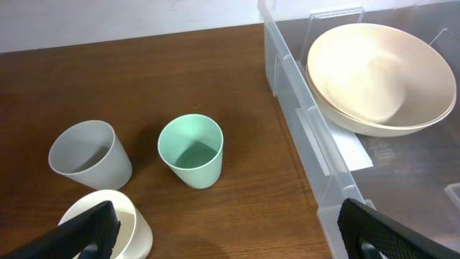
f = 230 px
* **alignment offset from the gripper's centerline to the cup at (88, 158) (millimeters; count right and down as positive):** -200, 108
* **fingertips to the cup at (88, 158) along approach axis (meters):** 0.205
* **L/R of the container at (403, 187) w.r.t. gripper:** right
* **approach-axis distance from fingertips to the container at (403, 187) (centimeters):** 17.2
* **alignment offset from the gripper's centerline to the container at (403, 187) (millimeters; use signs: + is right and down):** 230, 131
